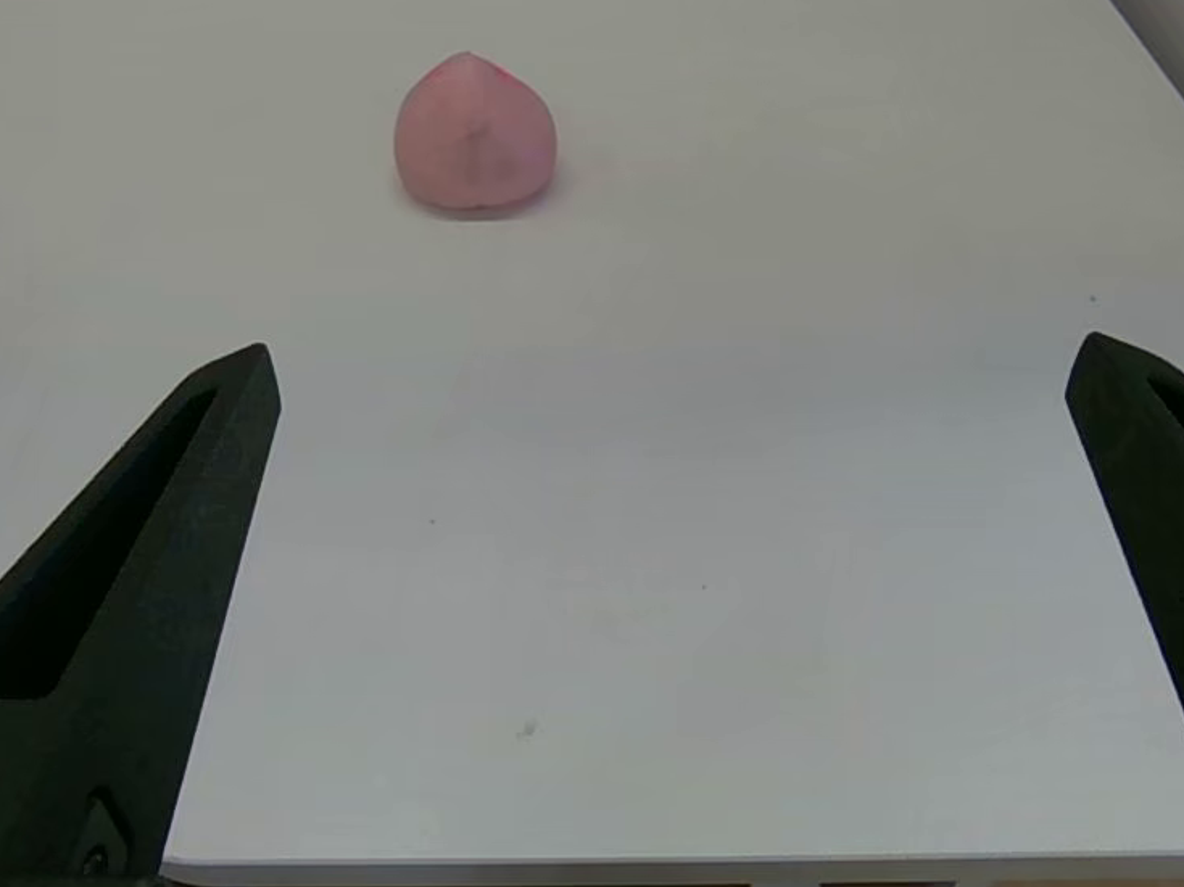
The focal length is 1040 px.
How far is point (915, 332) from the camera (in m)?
0.36
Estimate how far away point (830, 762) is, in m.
0.25
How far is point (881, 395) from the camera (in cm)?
33.8
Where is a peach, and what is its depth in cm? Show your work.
Location: (477, 136)
Edges: (393, 135), (556, 135)
Size in the image = 556 - 393 = 163 px
Actual size ≈ 6.4 cm
Depth = focal length · actual size / size in the image = 1040 · 6.4 / 163 = 40.8 cm
